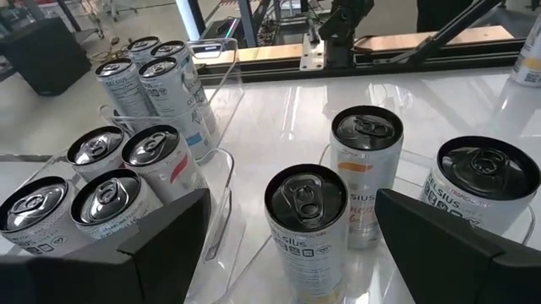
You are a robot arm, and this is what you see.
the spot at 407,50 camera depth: 56.3 cm
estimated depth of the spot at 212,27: 195.9 cm
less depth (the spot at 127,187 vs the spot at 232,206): the spot at 127,187
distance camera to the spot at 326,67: 57.2 cm
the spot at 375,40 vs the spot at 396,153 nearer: the spot at 396,153
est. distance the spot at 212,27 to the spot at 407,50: 171.5 cm
